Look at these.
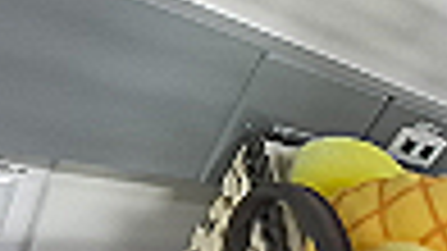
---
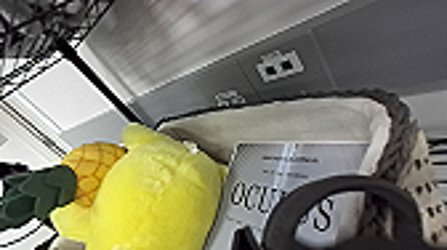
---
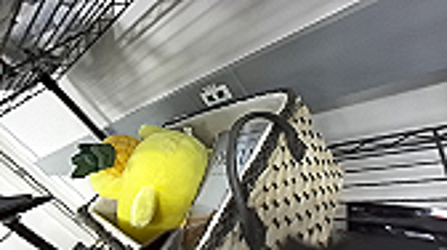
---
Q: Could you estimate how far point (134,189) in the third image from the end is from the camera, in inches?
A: Around 14.9 inches
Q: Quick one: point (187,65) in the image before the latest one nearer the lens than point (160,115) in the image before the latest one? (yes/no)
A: Yes
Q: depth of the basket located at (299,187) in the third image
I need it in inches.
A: Around 11.9 inches
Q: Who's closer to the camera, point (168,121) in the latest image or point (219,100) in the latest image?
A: Point (219,100) in the latest image
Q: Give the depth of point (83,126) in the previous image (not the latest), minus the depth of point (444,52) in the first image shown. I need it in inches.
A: 25.6 inches
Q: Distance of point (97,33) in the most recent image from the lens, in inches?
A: Around 22.2 inches
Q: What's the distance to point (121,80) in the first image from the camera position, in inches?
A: Around 10.4 inches
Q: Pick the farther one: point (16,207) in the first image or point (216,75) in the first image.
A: Point (16,207) in the first image
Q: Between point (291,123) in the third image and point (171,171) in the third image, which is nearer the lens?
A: Point (291,123) in the third image
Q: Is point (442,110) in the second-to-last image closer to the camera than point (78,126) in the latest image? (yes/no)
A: Yes
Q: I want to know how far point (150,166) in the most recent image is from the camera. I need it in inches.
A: Around 15.6 inches
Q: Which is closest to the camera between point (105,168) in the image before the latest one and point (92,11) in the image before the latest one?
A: Point (105,168) in the image before the latest one
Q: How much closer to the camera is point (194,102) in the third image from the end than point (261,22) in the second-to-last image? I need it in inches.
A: 3.7 inches
